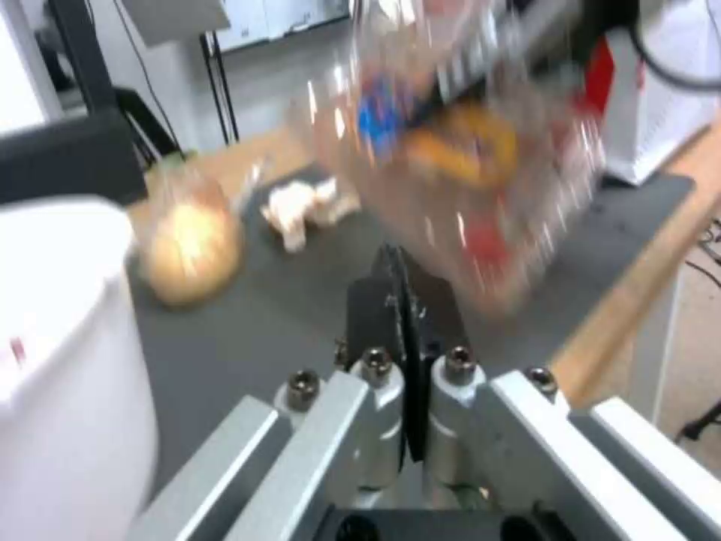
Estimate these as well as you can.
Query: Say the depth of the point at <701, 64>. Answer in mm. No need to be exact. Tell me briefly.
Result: 320 mm or so.
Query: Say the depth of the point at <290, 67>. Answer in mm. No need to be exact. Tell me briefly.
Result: 3033 mm or so.
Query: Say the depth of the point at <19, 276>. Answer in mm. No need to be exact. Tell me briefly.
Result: 210 mm or so.
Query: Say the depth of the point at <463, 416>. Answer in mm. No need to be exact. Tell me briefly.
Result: 87 mm or so.
